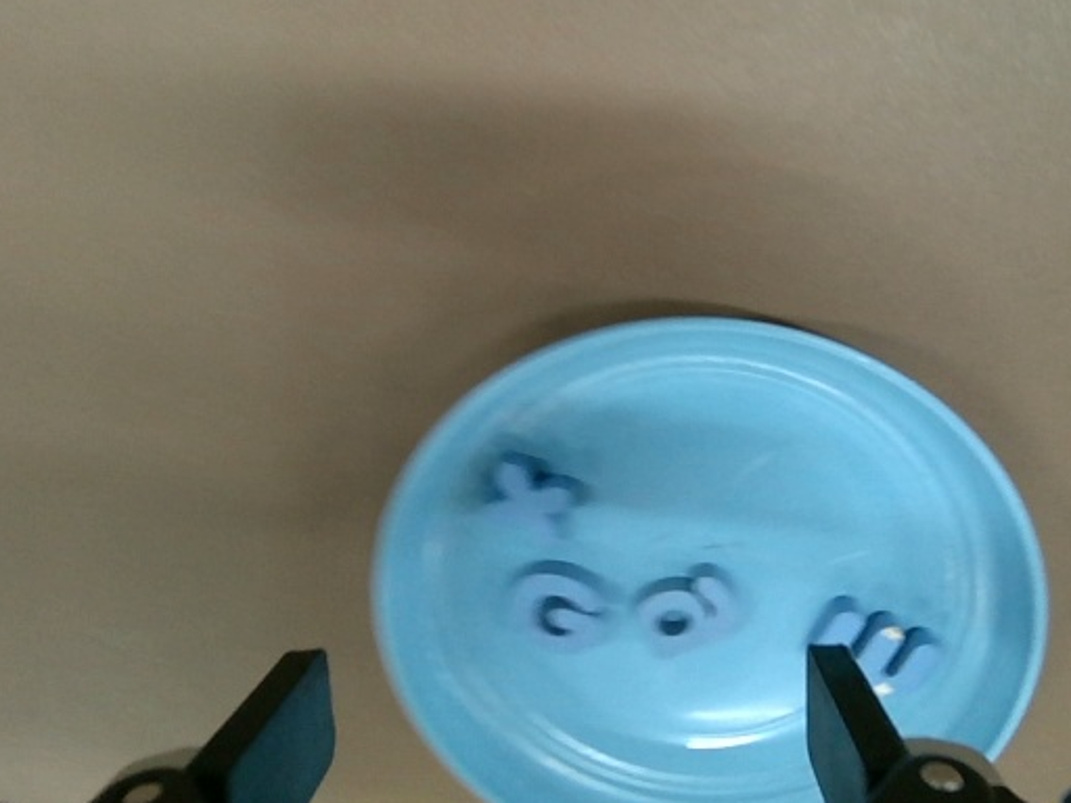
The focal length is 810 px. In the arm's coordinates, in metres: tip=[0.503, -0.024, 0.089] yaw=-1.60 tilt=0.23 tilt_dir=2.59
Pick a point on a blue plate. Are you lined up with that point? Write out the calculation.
Blue plate: pixel (666, 505)
Spot straight below the gripper: (617, 469)
Offset right in the picture ≈ 0.015 m
Offset up in the picture ≈ -0.012 m
Picture right, in the arm's axes = (cos(yaw), sin(yaw)) = (cos(-1.60), sin(-1.60)) = (-0.029, -1.000)
Picture up, in the arm's axes = (-sin(yaw), cos(yaw)) = (1.000, -0.029)
Move = offset right × picture right + offset up × picture up = 0.015 × (-0.029, -1.000) + (-0.012) × (1.000, -0.029) = (-0.012, -0.015) m
New position = tip + move = (0.503, -0.024) + (-0.012, -0.015) = (0.491, -0.039) m
Distance to move = √((-0.012)² + (-0.015)²) = 0.019 m
Lined up (within 0.02 m)? 0.019 < 0.02, so yes
